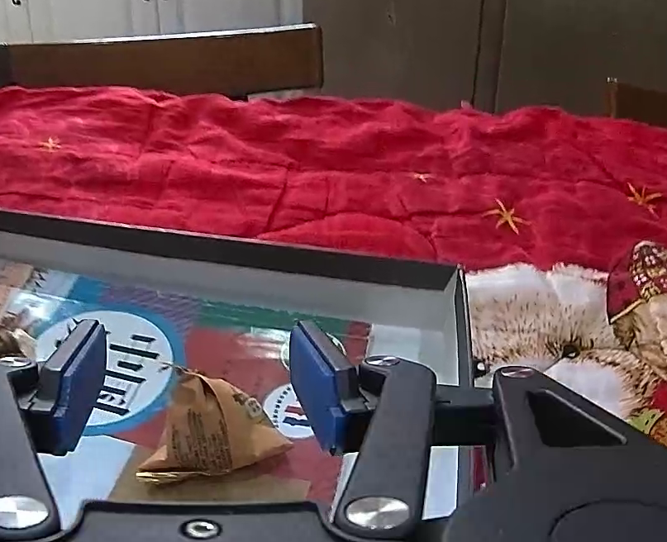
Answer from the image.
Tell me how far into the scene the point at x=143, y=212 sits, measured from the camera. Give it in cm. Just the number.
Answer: 37.8
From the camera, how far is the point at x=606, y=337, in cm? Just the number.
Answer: 30.4
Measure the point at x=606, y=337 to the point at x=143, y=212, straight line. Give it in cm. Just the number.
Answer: 28.6
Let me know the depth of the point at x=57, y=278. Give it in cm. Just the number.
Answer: 30.9
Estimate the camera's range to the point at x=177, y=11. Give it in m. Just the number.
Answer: 1.582
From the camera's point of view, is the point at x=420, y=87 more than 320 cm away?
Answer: No
